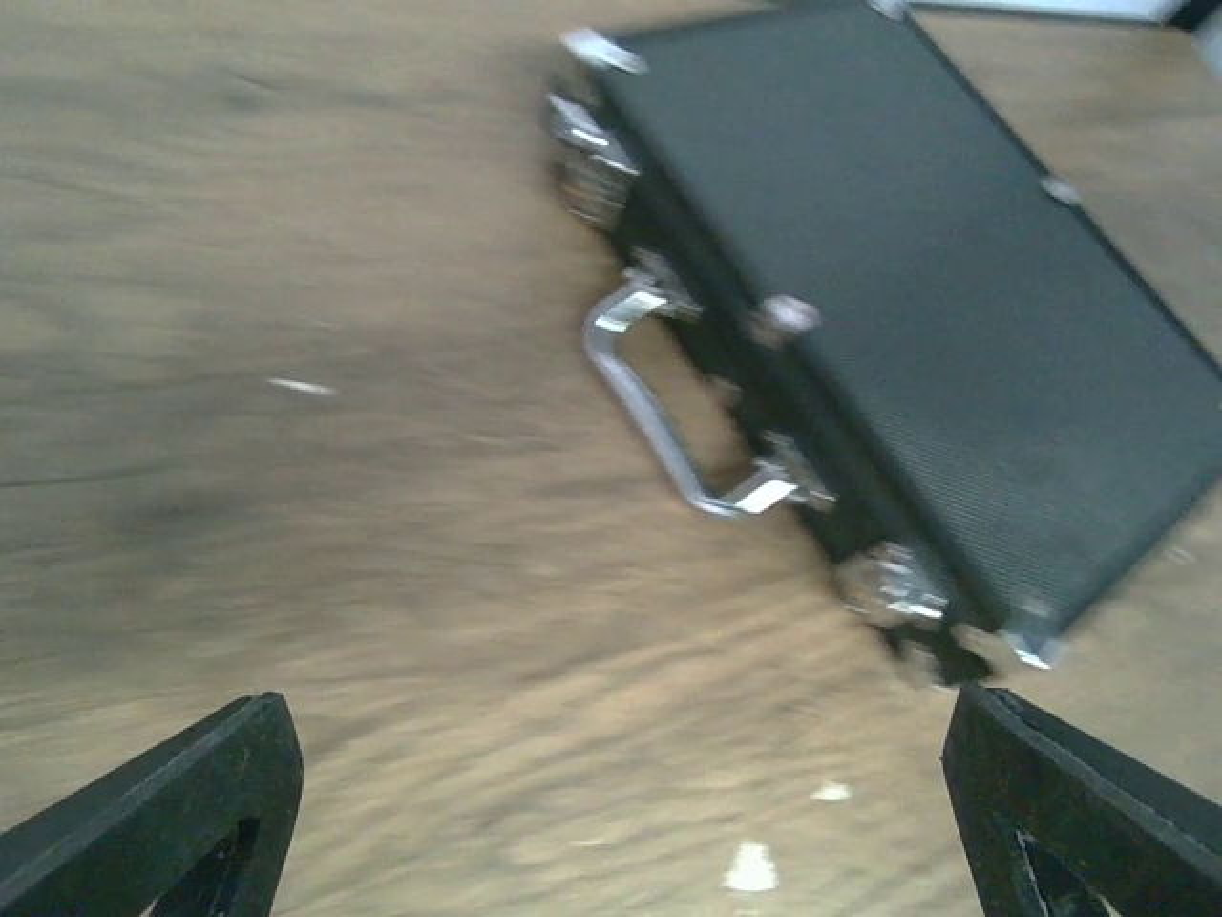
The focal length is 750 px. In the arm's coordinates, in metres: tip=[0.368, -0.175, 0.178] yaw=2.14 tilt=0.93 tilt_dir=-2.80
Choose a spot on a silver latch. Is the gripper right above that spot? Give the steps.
Silver latch: pixel (884, 587)
Spot straight below the gripper: (471, 797)
Offset right in the picture ~ 0.143 m
Offset up in the picture ~ 0.071 m
Picture right, in the arm's axes = (cos(yaw), sin(yaw)) = (cos(2.14), sin(2.14)) = (-0.539, 0.842)
Picture up, in the arm's axes = (-sin(yaw), cos(yaw)) = (-0.842, -0.539)
Move = offset right * picture right + offset up * picture up = 0.143 * (-0.539, 0.842) + 0.071 * (-0.842, -0.539) = (-0.137, 0.082) m
Target = tip + move = (0.368, -0.175) + (-0.137, 0.082) = (0.231, -0.093) m
Length of the move = sqrt((-0.137)**2 + 0.082**2) = 0.160 m
Lined up (within 0.02 m)? 0.160 >= 0.02, so no
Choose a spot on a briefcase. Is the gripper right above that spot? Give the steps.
Briefcase: pixel (951, 377)
Spot straight below the gripper: (471, 797)
Offset right in the picture ~ 0.165 m
Offset up in the picture ~ 0.147 m
Picture right, in the arm's axes = (cos(yaw), sin(yaw)) = (cos(2.14), sin(2.14)) = (-0.539, 0.842)
Picture up, in the arm's axes = (-sin(yaw), cos(yaw)) = (-0.842, -0.539)
Move = offset right * picture right + offset up * picture up = 0.165 * (-0.539, 0.842) + 0.147 * (-0.842, -0.539) = (-0.213, 0.060) m
Target = tip + move = (0.368, -0.175) + (-0.213, 0.060) = (0.155, -0.115) m
Length of the move = sqrt((-0.213)**2 + 0.060**2) = 0.221 m
Lined up (within 0.02 m)? 0.221 >= 0.02, so no
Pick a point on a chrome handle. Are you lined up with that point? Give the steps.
Chrome handle: pixel (638, 300)
Spot straight below the gripper: (471, 797)
Offset right in the picture ~ 0.051 m
Offset up in the picture ~ 0.189 m
Picture right, in the arm's axes = (cos(yaw), sin(yaw)) = (cos(2.14), sin(2.14)) = (-0.539, 0.842)
Picture up, in the arm's axes = (-sin(yaw), cos(yaw)) = (-0.842, -0.539)
Move = offset right * picture right + offset up * picture up = 0.051 * (-0.539, 0.842) + 0.189 * (-0.842, -0.539) = (-0.187, -0.059) m
Target = tip + move = (0.368, -0.175) + (-0.187, -0.059) = (0.181, -0.234) m
Length of the move = sqrt((-0.187)**2 + (-0.059)**2) = 0.196 m
Lined up (within 0.02 m)? 0.196 >= 0.02, so no
